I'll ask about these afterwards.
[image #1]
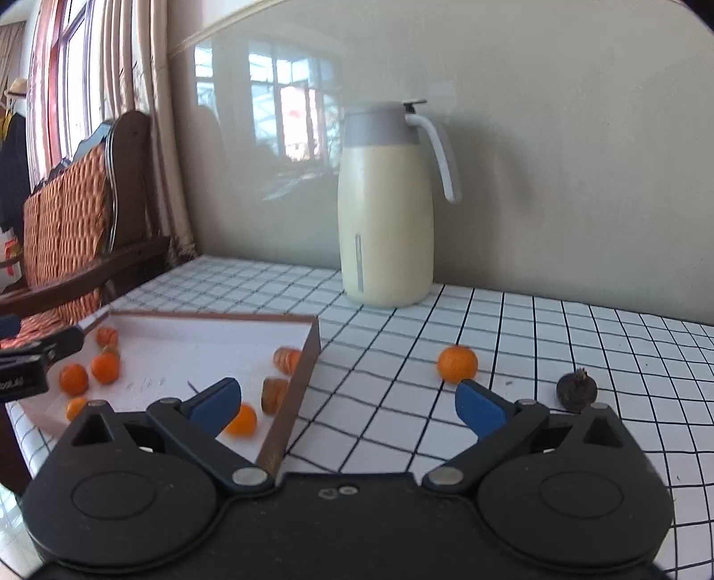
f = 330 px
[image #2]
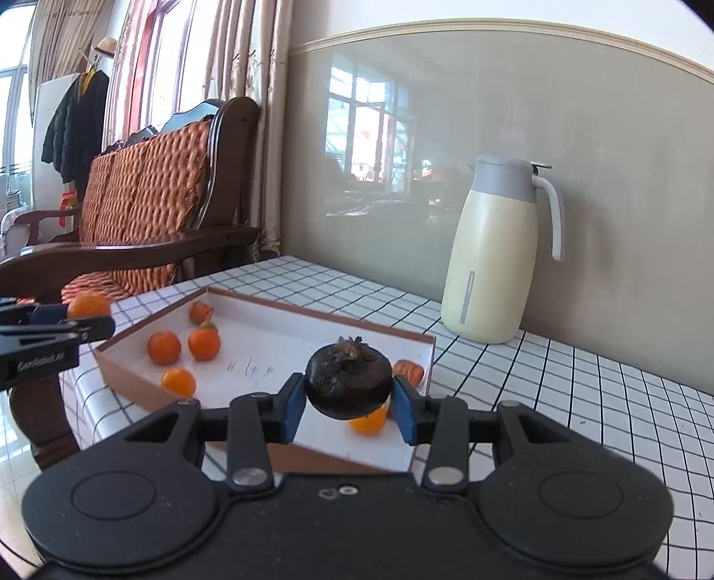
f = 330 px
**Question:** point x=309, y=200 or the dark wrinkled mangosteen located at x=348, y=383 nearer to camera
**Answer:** the dark wrinkled mangosteen located at x=348, y=383

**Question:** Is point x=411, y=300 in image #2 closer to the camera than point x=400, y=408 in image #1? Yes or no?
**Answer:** no

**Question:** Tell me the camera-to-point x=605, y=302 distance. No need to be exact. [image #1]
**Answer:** 42 centimeters

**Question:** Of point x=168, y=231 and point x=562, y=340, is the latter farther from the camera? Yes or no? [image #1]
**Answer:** no

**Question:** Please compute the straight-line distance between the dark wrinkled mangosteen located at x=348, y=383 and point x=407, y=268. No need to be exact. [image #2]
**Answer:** 57 centimeters

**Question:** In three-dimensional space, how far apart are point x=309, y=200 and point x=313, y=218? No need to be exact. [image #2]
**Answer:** 5 centimeters

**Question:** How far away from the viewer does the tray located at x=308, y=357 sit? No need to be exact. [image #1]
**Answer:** 33 centimeters

